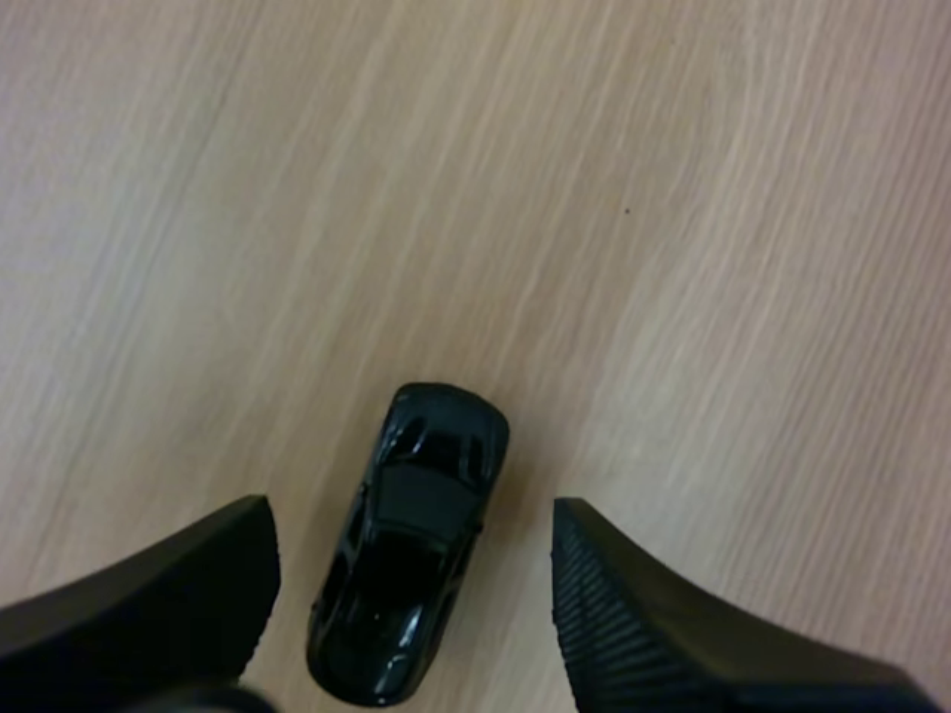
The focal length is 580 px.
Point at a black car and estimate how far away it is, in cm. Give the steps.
Position in the image: (409, 571)
Endpoints: (346, 523), (465, 569)
Apparent size = sqrt((465 - 346)^2 + (569 - 523)^2) = 128 px
Real size: about 2.7 cm
Depth = focal length * real size / apparent size = 580 * 2.7 / 128 = 12.2 cm
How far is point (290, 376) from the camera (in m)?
0.14
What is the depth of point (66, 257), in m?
0.13
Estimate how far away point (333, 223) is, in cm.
13.6
